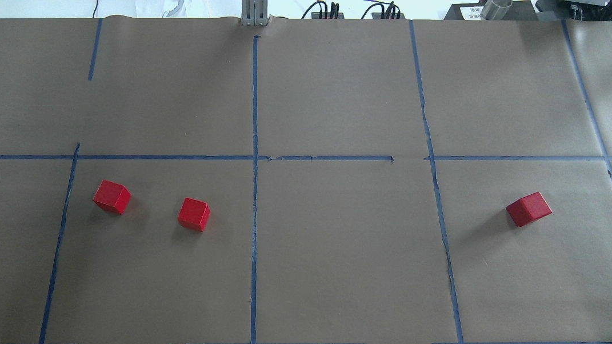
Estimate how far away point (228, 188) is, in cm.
87.0
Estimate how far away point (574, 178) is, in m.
0.888
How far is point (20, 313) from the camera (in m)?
0.771
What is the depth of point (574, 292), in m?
0.797
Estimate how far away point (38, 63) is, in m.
0.983
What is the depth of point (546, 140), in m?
0.917
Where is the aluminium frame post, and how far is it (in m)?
(254, 12), 0.992 m
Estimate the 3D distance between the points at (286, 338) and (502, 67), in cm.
83.9
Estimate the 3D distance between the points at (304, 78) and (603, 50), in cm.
77.2
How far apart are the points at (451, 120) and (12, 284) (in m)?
1.013
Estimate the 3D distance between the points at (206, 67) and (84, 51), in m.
0.305
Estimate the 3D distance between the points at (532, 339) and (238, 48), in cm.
90.4
